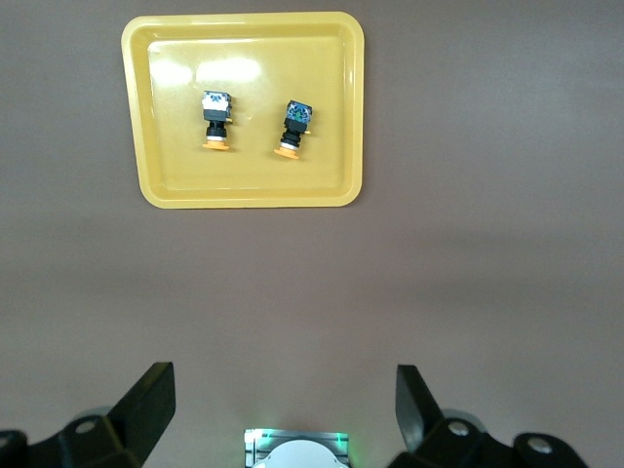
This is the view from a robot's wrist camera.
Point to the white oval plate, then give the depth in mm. no white oval plate visible
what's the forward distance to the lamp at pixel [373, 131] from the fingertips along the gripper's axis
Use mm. can't see any lamp
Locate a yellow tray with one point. [244, 199]
